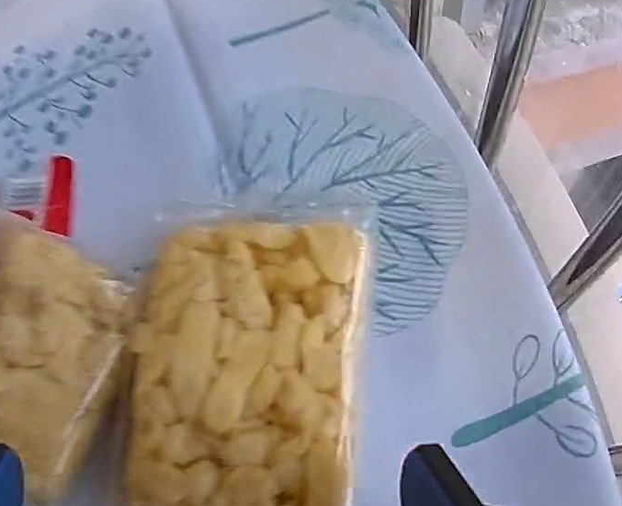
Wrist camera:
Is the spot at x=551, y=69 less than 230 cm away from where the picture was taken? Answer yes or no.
yes

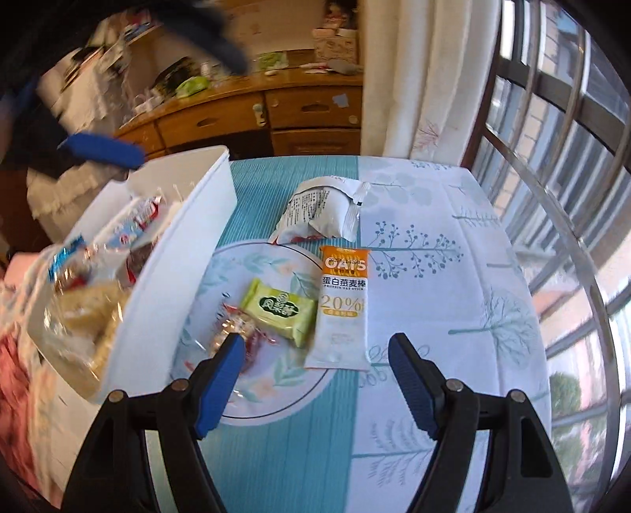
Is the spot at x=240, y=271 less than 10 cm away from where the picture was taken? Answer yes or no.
no

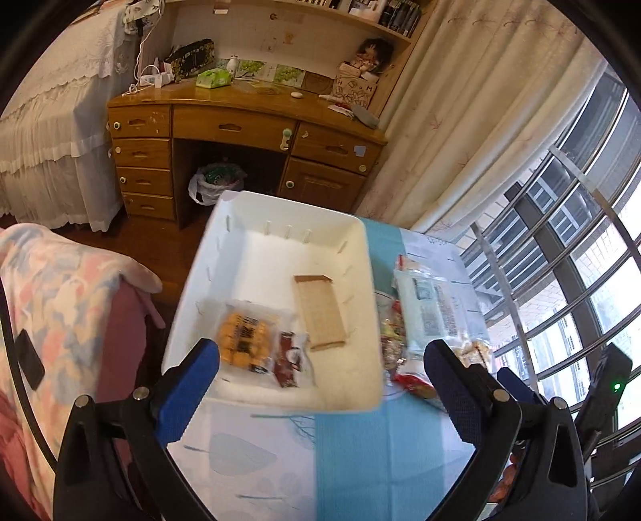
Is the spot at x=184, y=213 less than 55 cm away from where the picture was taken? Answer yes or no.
no

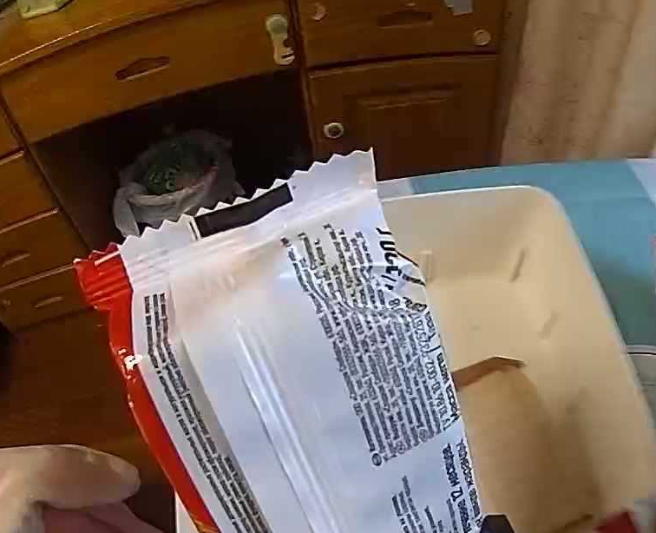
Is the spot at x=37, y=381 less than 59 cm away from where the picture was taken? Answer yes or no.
no

